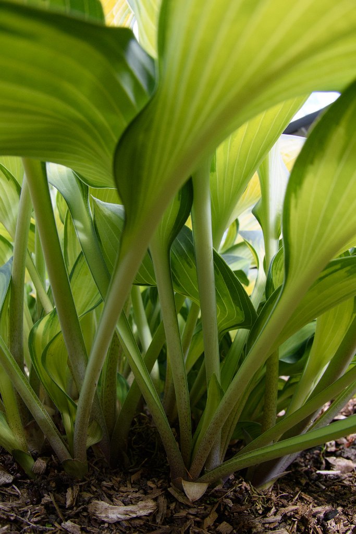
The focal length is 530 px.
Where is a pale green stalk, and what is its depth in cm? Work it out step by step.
Position in the image: (206, 281)
Edge pixels: (200, 168), (215, 465)
Apparent size = sqrt((215 - 200)^2 + (465 - 168)^2) = 297 px
Physical size: about 20.4 cm
Depth = focal length * physical size / apparent size = 530 * 20.4 / 297 = 36.4 cm
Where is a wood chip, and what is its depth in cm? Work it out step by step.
Position in the image: (120, 510)
Edge pixels: (89, 512), (156, 508)
Apparent size = sqrt((156 - 89)^2 + (512 - 508)^2) = 67 px
Physical size: about 4.7 cm
Depth = focal length * physical size / apparent size = 530 * 4.7 / 67 = 37.2 cm
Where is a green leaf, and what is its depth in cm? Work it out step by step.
Position in the image: (56, 346)
Edge pixels: (70, 445), (81, 252)
Apparent size = sqrt((81 - 70)^2 + (445 - 252)^2) = 193 px
Physical size: about 15.1 cm
Depth = focal length * physical size / apparent size = 530 * 15.1 / 193 = 41.5 cm
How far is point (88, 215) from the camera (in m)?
0.39
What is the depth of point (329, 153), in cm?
27.5
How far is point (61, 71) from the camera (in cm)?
23.5
